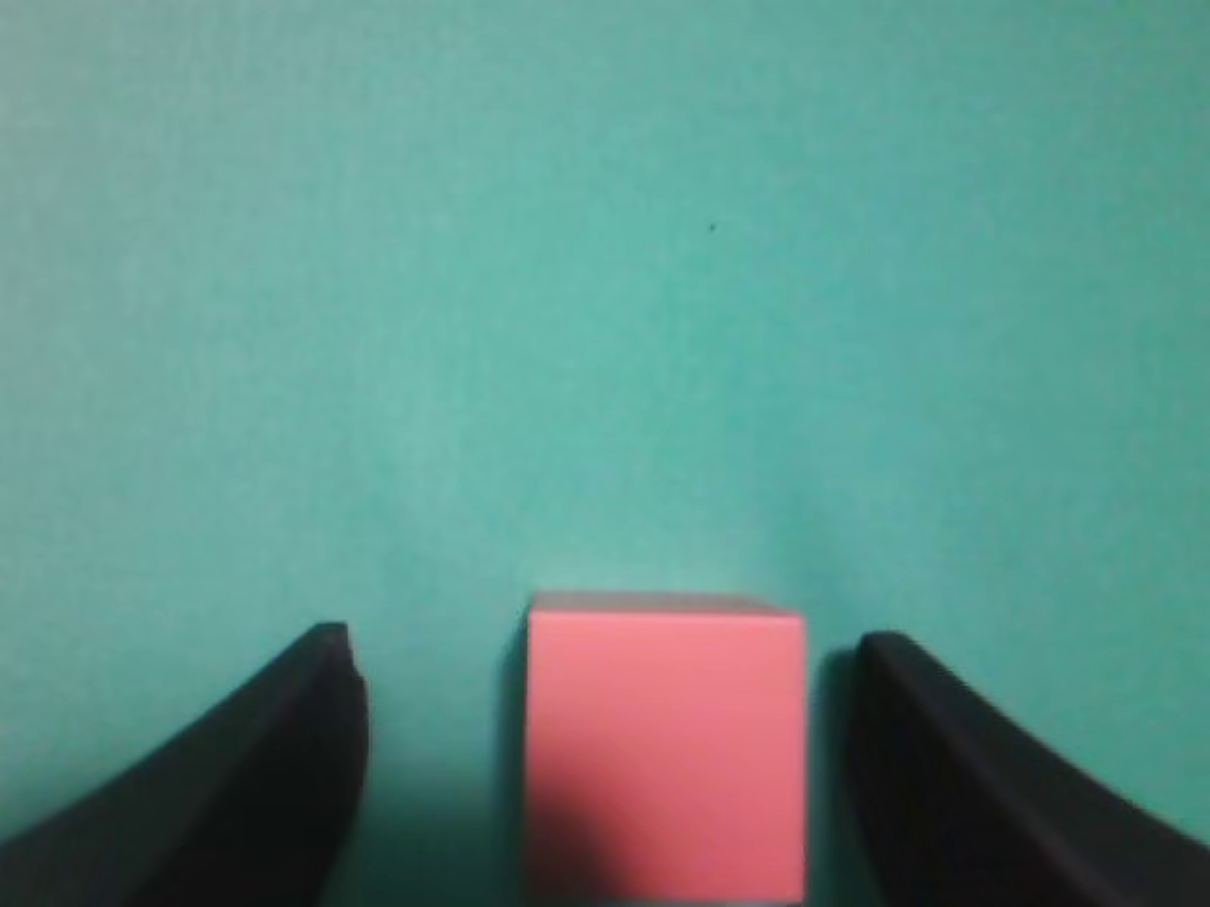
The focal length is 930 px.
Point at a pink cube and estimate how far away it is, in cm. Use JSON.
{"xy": [666, 700], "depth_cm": 10.0}
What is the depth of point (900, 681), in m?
0.10
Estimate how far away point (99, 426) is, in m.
0.13
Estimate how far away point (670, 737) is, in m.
0.10
